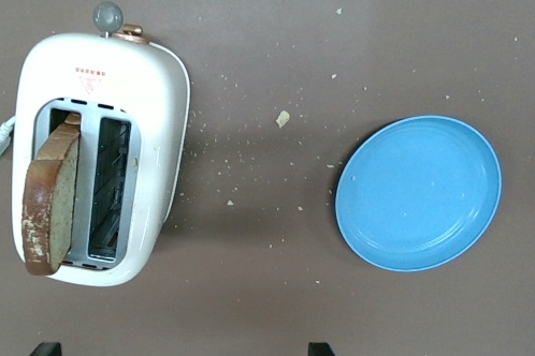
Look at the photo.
Q: With columns numbered from the left edge, is the column shift that would bring the toaster at (125, 85) to the centre negative or positive?
A: positive
Q: If a vertical line through the gripper splits the frame and I delete the piece lacking the toaster at (125, 85), is it the left or right piece that gets deleted?
A: right
Q: If the camera turned toward the blue plate at (418, 194) and badly overshot, from which edge of the view would the blue plate at (418, 194) leave, right or left?
A: left
